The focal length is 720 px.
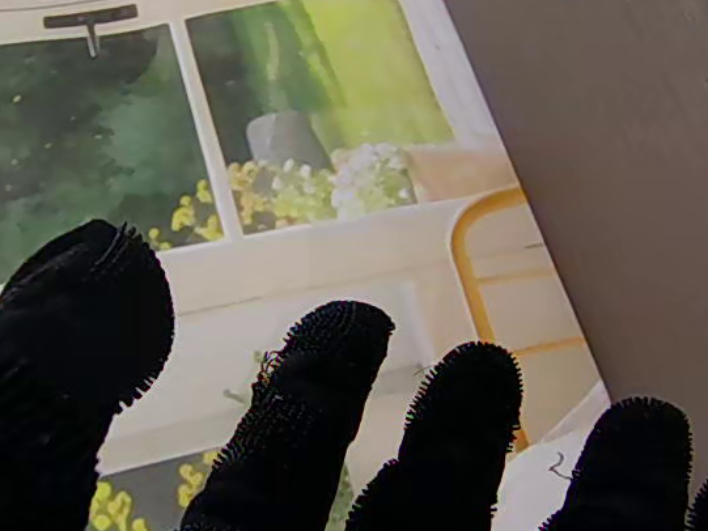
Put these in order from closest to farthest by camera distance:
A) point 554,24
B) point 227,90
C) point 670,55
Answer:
point 670,55 < point 554,24 < point 227,90

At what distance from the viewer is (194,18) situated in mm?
536

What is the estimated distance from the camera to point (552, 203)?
1.574 ft

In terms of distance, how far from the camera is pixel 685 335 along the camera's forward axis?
370 millimetres

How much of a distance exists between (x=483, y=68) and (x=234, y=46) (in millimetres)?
185

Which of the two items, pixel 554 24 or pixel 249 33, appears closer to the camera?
pixel 554 24

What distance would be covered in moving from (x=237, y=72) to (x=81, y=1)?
134mm

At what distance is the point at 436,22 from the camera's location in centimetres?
56.5

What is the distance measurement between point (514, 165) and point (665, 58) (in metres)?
0.195

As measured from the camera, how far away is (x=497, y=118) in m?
0.530

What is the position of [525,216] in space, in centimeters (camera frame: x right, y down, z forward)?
(11.9, -3.4, 50.9)

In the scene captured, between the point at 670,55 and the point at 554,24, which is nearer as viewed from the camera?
the point at 670,55

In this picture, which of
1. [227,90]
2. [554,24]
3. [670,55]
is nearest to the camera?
[670,55]

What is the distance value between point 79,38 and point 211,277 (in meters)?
0.214

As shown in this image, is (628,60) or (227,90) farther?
(227,90)

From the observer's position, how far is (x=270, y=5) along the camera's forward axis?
21.63 inches

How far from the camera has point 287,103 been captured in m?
0.518

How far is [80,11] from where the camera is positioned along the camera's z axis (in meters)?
0.524

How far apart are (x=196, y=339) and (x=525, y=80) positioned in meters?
0.270

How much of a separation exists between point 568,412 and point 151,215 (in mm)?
301

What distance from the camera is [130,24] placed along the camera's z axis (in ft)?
1.725

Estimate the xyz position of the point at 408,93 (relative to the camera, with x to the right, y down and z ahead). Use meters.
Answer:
(0.040, -0.128, 0.535)

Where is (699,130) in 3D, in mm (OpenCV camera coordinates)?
(149, -59, 319)
